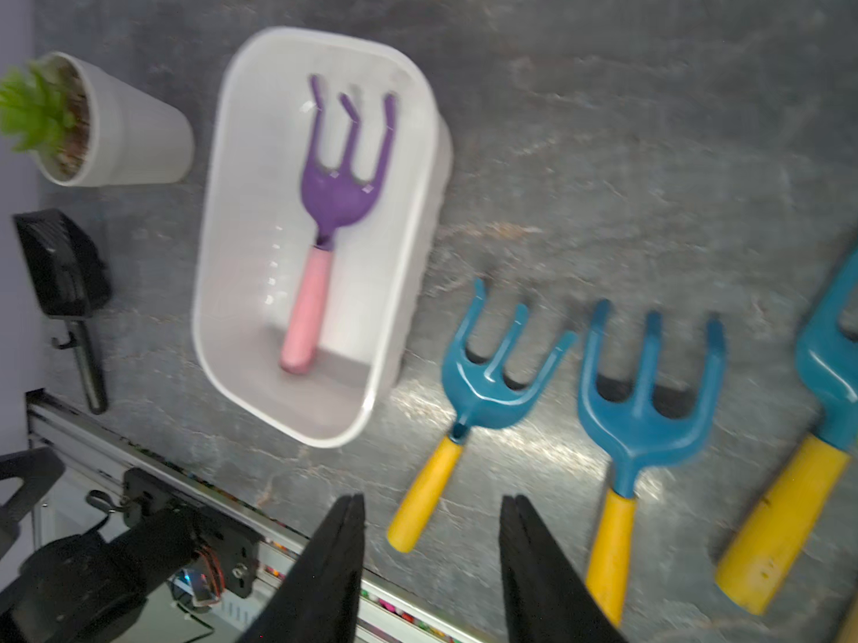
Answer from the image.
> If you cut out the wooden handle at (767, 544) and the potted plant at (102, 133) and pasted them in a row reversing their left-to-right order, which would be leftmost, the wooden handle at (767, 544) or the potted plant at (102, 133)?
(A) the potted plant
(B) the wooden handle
B
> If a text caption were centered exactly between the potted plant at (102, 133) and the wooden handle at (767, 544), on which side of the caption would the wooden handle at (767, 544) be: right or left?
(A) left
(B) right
B
